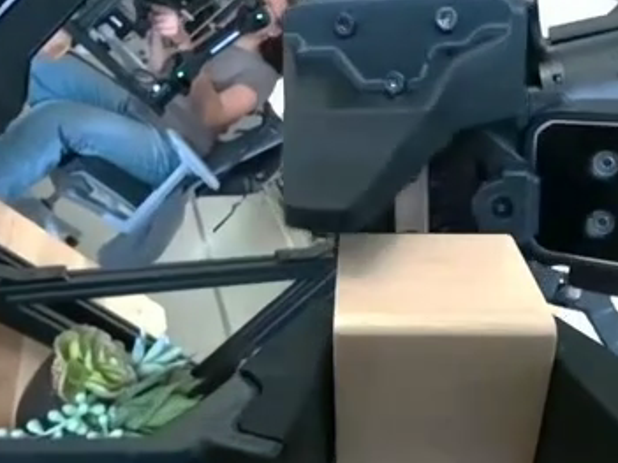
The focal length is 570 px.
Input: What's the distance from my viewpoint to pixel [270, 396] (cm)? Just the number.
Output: 7
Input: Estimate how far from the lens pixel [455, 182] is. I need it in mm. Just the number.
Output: 165
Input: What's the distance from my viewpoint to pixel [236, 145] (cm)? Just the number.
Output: 207
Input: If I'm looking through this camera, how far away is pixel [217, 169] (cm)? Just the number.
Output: 205
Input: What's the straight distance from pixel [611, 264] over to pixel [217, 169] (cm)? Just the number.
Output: 193
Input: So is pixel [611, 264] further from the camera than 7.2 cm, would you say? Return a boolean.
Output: true
